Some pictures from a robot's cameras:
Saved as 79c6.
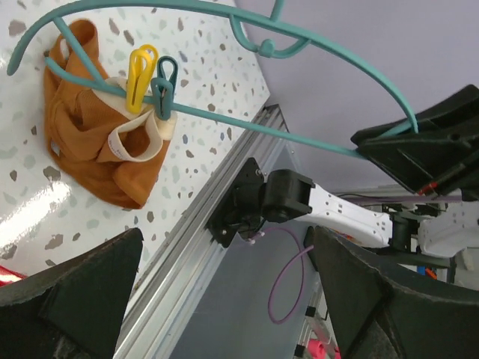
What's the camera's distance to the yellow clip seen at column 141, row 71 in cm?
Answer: 22.7 cm
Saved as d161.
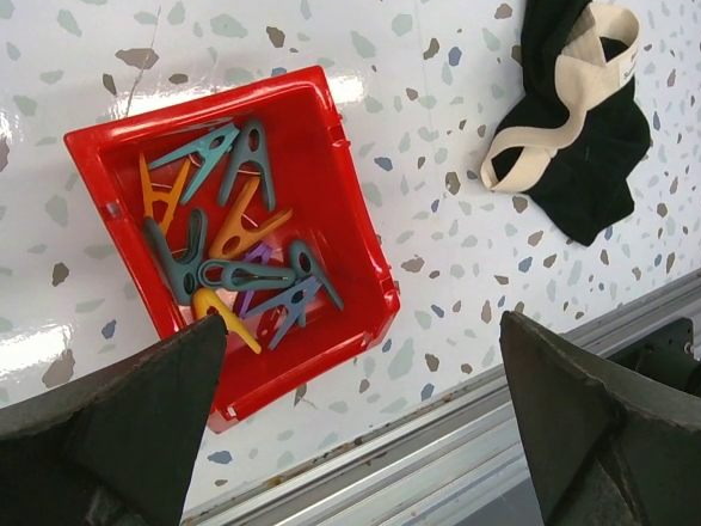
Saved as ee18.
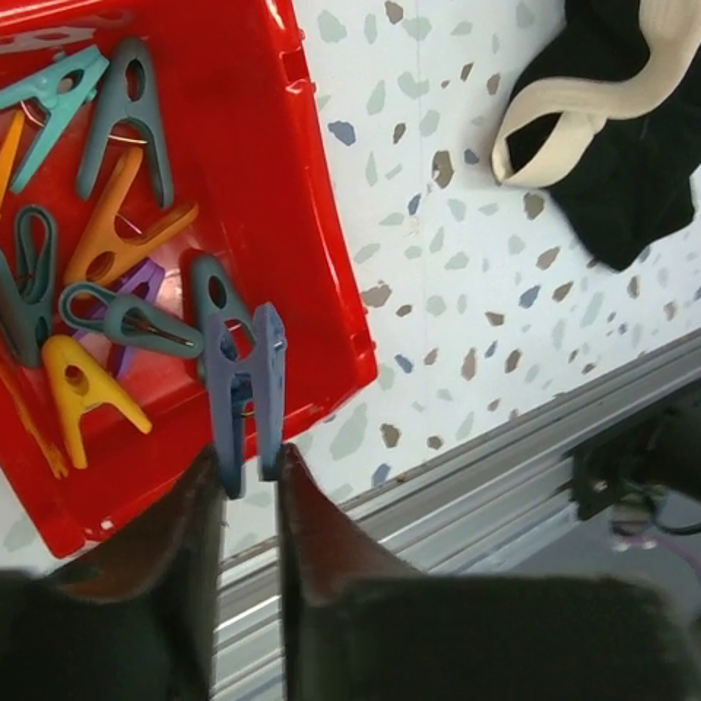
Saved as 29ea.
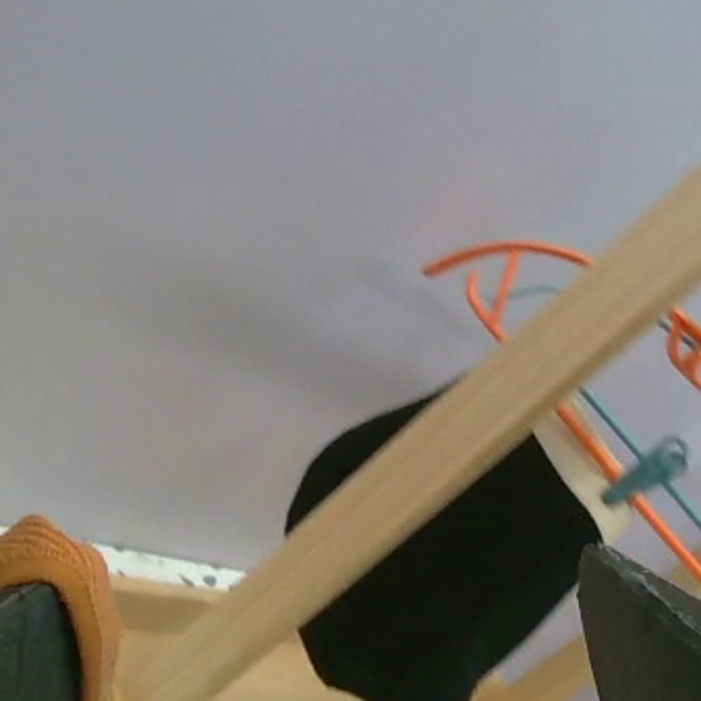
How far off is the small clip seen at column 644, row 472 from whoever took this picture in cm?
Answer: 48.6 cm
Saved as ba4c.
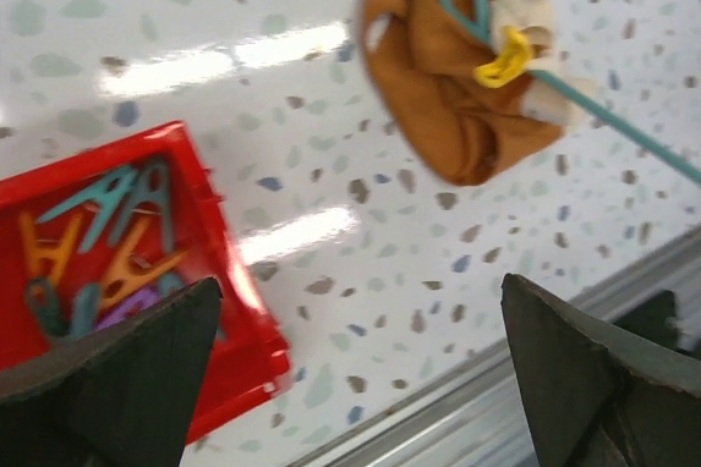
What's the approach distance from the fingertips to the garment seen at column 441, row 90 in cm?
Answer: 23.0 cm
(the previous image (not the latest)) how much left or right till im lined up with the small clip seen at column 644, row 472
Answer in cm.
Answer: 16.5 cm to the right
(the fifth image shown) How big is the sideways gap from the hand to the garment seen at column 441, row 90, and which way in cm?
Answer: 5.2 cm to the right
